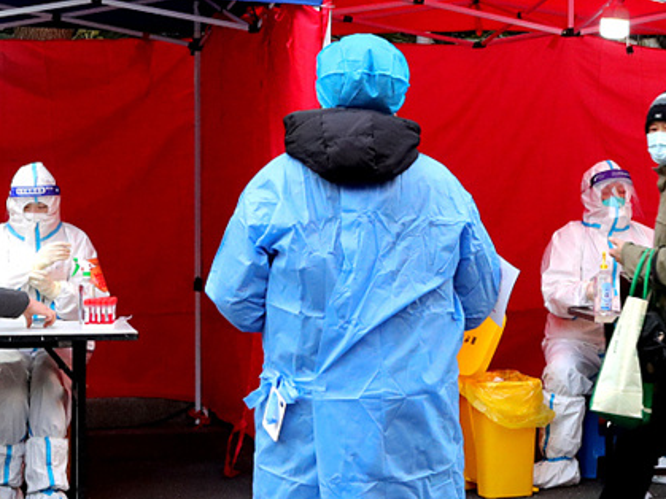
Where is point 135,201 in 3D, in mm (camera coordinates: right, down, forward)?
(-1098, -269, 7187)

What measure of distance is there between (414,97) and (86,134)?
1.85 m

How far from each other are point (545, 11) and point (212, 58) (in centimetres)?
196

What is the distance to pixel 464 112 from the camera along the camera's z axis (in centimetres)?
744

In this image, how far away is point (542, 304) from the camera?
7444 mm

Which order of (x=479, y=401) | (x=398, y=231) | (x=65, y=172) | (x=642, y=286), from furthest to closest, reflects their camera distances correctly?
(x=65, y=172)
(x=479, y=401)
(x=642, y=286)
(x=398, y=231)

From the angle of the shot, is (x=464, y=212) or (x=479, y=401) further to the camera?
(x=479, y=401)

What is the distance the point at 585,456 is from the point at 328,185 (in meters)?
3.54

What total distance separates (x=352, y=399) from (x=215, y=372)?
4022 millimetres

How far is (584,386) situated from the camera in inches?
238

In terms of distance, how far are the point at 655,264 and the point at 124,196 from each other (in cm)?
373

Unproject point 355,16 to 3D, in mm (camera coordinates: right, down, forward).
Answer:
(122, -1279, 7141)

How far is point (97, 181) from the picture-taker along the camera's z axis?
714 centimetres

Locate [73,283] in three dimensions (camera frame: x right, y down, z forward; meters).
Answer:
(-1.08, 0.14, 5.38)

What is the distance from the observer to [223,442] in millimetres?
6716

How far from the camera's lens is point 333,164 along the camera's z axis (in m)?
2.90

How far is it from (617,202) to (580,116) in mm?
1368

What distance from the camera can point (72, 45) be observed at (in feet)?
23.1

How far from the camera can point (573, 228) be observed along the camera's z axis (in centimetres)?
629

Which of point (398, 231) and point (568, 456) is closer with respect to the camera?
point (398, 231)

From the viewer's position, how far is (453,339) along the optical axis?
3.10 metres

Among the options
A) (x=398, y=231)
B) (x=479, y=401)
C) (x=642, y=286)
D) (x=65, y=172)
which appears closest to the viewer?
(x=398, y=231)

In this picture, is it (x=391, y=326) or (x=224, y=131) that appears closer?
(x=391, y=326)
